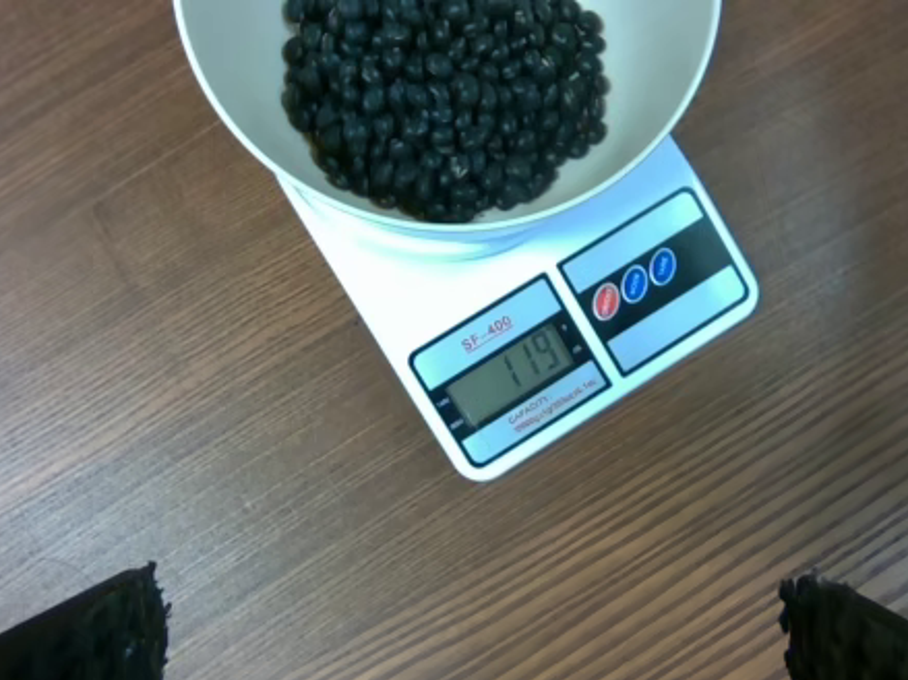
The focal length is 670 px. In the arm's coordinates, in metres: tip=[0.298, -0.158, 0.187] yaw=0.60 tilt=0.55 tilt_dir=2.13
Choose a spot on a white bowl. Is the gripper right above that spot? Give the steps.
White bowl: pixel (234, 29)
Spot straight below the gripper: (476, 494)
Error right in the image ≈ -0.085 m
Error up in the image ≈ 0.161 m
Image right, in the arm's axes = (cos(yaw), sin(yaw)) = (cos(0.60), sin(0.60)) = (0.825, 0.565)
Image up, in the arm's axes = (-sin(yaw), cos(yaw)) = (-0.565, 0.825)
Move = error right · image right + error up · image up = -0.085 · (0.825, 0.565) + 0.161 · (-0.565, 0.825) = (-0.161, 0.085) m
Target = tip + move = (0.298, -0.158) + (-0.161, 0.085) = (0.137, -0.073) m
Length of the move = √((-0.161)² + 0.085²) = 0.182 m
Lined up (within 0.02 m)? 0.182 ≥ 0.02, so no
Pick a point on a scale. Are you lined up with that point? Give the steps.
Scale: pixel (524, 331)
Spot straight below the gripper: (476, 494)
Error right in the image ≈ 0.018 m
Error up in the image ≈ 0.069 m
Image right, in the arm's axes = (cos(yaw), sin(yaw)) = (cos(0.60), sin(0.60)) = (0.825, 0.565)
Image up, in the arm's axes = (-sin(yaw), cos(yaw)) = (-0.565, 0.825)
Move = error right · image right + error up · image up = 0.018 · (0.825, 0.565) + 0.069 · (-0.565, 0.825) = (-0.024, 0.067) m
Target = tip + move = (0.298, -0.158) + (-0.024, 0.067) = (0.274, -0.091) m
Length of the move = √((-0.024)² + 0.067²) = 0.071 m
Lined up (within 0.02 m)? 0.071 ≥ 0.02, so no
